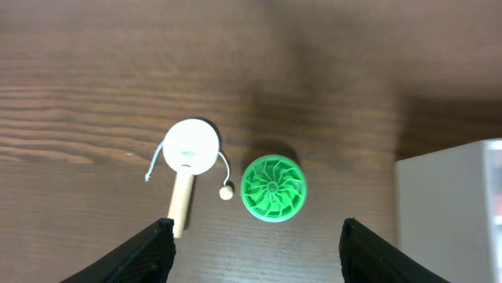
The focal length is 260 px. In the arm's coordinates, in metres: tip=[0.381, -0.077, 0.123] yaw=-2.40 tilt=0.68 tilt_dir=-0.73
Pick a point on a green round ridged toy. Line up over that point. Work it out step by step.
Green round ridged toy: at (274, 183)
Going straight down, the gripper lands at: (262, 216)
Offset right in the picture ≈ 0.010 m
Offset up in the picture ≈ 0.025 m
Picture right, in the arm's axes = (cos(yaw), sin(yaw)) = (cos(-2.40), sin(-2.40)) = (-0.737, -0.675)
Picture up, in the arm's axes = (-sin(yaw), cos(yaw)) = (0.675, -0.737)
Move = offset right * picture right + offset up * picture up = 0.010 * (-0.737, -0.675) + 0.025 * (0.675, -0.737) = (0.010, -0.025) m
Goal = tip + move = (0.381, -0.077) + (0.010, -0.025) = (0.391, -0.102) m
Length of the move = sqrt(0.010^2 + (-0.025)^2) = 0.027 m
Lined up already (within 0.02 m)? 0.027 >= 0.02, so no
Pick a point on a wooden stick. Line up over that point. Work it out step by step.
Wooden stick: at (182, 192)
Going straight down, the gripper lands at: (262, 216)
Offset right in the picture ≈ -0.068 m
Offset up in the picture ≈ 0.018 m
Picture right, in the arm's axes = (cos(yaw), sin(yaw)) = (cos(-2.40), sin(-2.40)) = (-0.737, -0.675)
Picture up, in the arm's axes = (-sin(yaw), cos(yaw)) = (0.675, -0.737)
Move = offset right * picture right + offset up * picture up = -0.068 * (-0.737, -0.675) + 0.018 * (0.675, -0.737) = (0.062, 0.033) m
Goal = tip + move = (0.381, -0.077) + (0.062, 0.033) = (0.443, -0.044) m
Length of the move = sqrt(0.062^2 + 0.033^2) = 0.070 m
Lined up already (within 0.02 m)? 0.070 >= 0.02, so no
